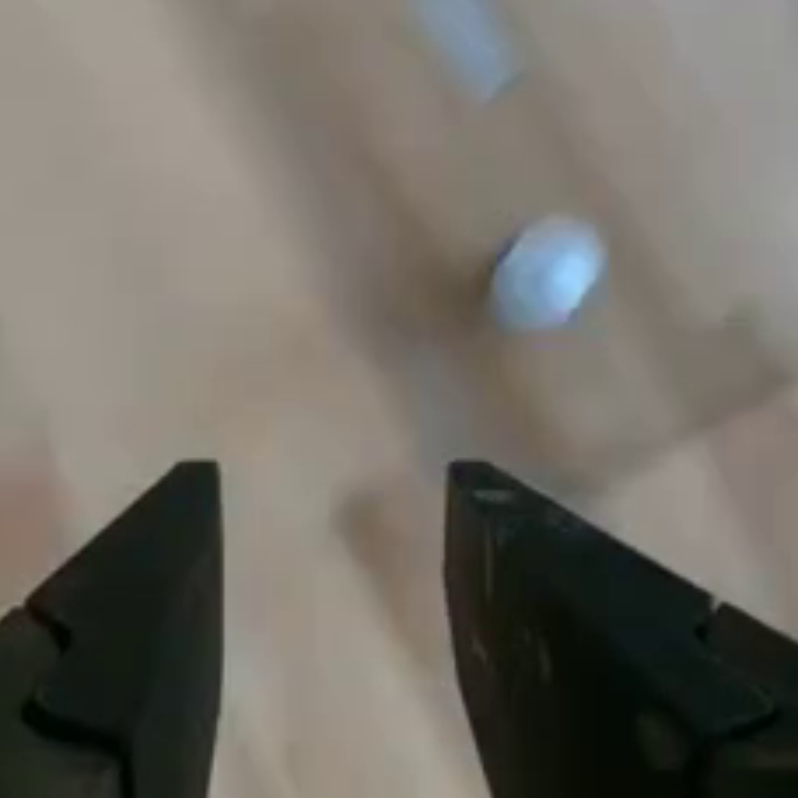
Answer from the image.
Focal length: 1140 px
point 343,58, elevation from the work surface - 0 mm
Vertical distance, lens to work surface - 268 mm
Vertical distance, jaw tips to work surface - 158 mm
